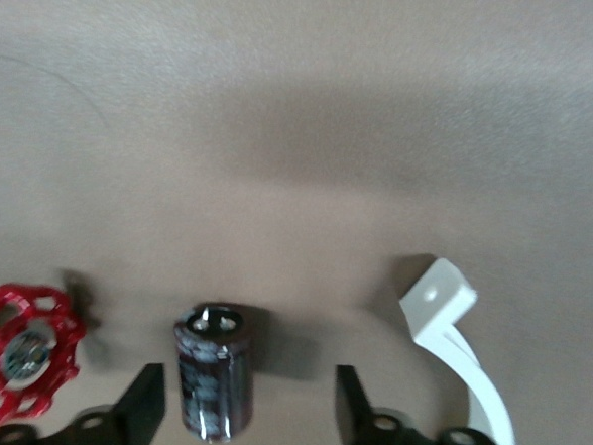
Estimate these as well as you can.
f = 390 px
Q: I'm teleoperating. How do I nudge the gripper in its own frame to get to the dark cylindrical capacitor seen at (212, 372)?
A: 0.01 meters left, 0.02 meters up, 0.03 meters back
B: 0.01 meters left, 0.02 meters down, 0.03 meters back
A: A: 0.01 meters left, 0.02 meters up, 0.03 meters back
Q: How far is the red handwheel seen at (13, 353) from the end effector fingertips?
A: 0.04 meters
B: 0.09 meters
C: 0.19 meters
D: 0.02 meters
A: B: 0.09 meters
